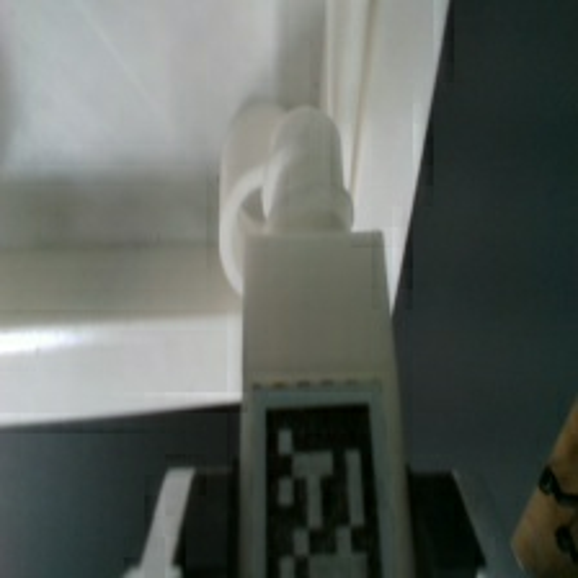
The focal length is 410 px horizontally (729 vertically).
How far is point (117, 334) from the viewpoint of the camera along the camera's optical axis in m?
0.14

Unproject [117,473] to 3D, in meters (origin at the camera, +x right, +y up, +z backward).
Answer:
(-0.089, -0.054, -0.208)

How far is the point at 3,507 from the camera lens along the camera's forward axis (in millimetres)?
205

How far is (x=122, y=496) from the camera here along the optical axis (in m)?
0.21

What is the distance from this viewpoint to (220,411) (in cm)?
20.1

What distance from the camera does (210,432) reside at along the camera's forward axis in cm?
20.6

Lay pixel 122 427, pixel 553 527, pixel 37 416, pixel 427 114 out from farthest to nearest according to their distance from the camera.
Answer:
pixel 553 527 > pixel 122 427 > pixel 37 416 > pixel 427 114

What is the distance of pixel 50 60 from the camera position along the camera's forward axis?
13.0 cm

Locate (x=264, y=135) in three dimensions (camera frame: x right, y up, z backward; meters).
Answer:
(-0.010, 0.028, -0.137)

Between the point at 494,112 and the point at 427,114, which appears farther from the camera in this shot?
the point at 494,112

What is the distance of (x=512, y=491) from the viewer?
0.878 feet

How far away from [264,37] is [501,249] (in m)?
0.12

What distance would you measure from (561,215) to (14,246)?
227 mm

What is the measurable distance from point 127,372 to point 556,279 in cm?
19.7

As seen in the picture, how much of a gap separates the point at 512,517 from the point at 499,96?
0.630 feet

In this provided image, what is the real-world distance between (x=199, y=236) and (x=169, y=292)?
19 millimetres

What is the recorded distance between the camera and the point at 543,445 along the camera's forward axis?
253 millimetres

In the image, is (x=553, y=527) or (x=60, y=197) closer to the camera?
(x=60, y=197)

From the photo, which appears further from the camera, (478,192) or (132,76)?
(478,192)

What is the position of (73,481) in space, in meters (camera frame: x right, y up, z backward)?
(-0.110, -0.056, -0.205)

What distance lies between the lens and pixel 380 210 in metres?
0.14

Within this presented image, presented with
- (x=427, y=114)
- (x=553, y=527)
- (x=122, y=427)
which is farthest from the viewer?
(x=553, y=527)
